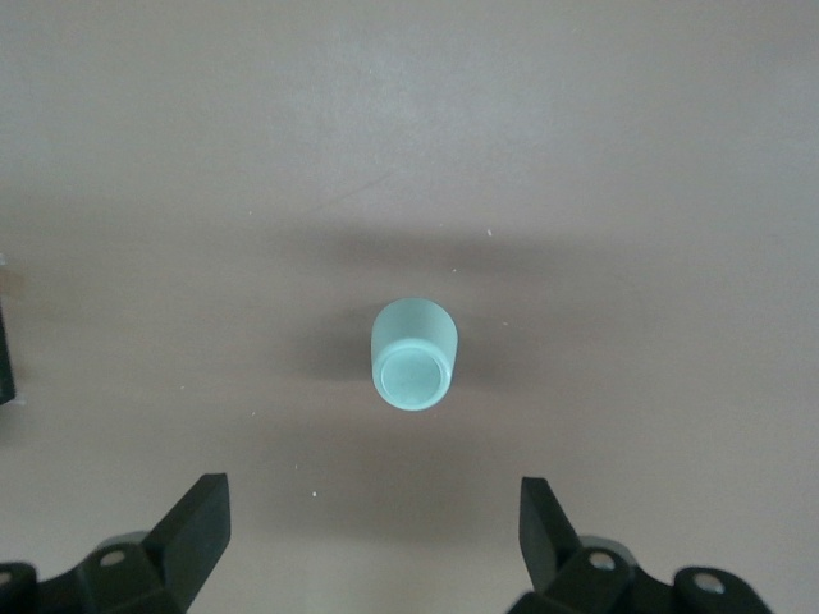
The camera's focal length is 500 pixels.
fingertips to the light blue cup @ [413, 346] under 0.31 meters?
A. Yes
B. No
A. Yes
